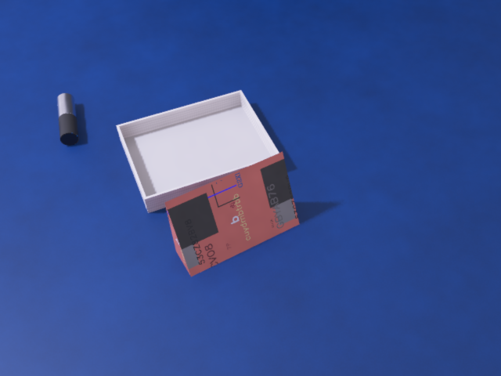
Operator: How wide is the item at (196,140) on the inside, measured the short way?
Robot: 80mm
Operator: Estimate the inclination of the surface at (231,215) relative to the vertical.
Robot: 24 degrees
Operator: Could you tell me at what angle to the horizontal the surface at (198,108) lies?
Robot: 89 degrees
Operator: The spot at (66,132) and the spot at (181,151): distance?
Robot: 92mm
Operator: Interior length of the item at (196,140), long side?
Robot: 104mm
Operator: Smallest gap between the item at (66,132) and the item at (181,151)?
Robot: 32mm
